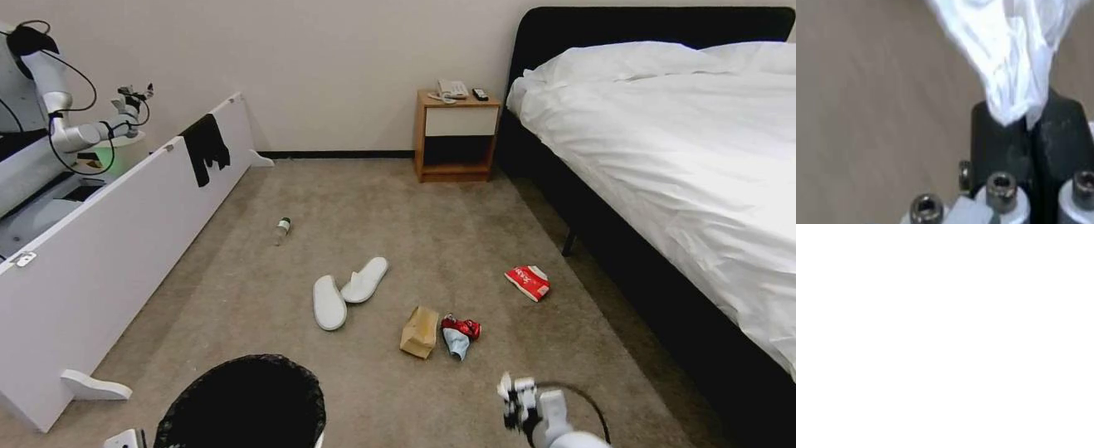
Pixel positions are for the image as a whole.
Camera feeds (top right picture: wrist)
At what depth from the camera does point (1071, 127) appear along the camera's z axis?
10.8cm

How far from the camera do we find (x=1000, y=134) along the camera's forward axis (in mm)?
109

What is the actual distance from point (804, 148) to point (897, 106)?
0.098 metres

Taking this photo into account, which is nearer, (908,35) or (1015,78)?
(1015,78)

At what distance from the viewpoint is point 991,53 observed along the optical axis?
0.111 meters

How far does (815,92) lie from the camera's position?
1.409 feet

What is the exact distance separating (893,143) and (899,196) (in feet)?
0.146

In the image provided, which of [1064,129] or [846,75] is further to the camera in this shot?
[846,75]

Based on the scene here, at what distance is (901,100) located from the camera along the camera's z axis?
0.417 m

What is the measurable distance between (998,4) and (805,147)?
335mm

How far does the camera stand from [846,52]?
17.61 inches

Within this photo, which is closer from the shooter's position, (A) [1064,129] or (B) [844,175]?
(A) [1064,129]

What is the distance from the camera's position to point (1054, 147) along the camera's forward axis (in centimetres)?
10.3

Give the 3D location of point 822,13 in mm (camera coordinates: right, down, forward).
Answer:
(-146, -90, 472)

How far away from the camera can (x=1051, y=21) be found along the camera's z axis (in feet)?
0.375

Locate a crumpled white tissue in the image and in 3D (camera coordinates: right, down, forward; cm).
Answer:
(1017,8), at (2.3, -2.4, 11.4)

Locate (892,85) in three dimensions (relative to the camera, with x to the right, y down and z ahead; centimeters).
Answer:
(-5.7, -2.2, 42.6)
